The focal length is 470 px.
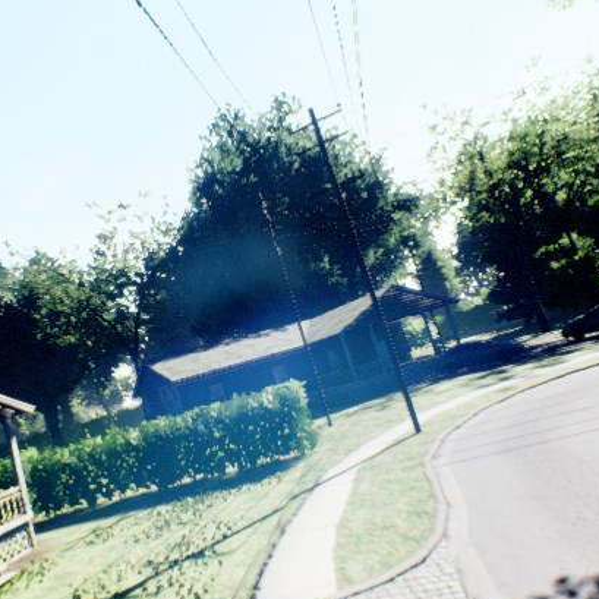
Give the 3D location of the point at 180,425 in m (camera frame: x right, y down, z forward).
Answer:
(-4.71, 4.95, 17.70)

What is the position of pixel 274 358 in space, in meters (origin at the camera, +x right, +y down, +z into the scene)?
(-2.00, 4.28, 33.86)

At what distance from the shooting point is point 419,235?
74030 millimetres

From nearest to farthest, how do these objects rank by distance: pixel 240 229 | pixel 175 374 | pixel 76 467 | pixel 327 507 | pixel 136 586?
1. pixel 136 586
2. pixel 327 507
3. pixel 76 467
4. pixel 175 374
5. pixel 240 229

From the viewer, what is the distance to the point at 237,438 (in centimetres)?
1722

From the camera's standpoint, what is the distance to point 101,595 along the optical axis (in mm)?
8795

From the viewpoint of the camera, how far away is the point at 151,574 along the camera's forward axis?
30.4 ft

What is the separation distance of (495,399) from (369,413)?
6289 millimetres

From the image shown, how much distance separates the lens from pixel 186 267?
50921 mm

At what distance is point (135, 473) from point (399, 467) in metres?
10.8

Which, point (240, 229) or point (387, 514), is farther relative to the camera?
point (240, 229)

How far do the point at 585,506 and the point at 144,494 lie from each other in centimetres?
1560

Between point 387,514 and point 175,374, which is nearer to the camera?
point 387,514

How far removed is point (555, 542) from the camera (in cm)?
698

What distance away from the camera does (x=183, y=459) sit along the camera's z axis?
17.5m

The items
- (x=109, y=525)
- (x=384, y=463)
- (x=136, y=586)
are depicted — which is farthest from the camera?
(x=109, y=525)

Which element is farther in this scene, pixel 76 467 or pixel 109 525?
pixel 76 467

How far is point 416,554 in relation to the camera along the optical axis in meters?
7.35

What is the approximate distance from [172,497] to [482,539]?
11498 mm

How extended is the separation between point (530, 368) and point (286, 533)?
17860mm

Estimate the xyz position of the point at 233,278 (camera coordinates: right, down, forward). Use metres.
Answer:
(-6.61, -1.93, 44.93)

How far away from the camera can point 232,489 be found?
49.4ft

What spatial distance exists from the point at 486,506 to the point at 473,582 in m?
2.68
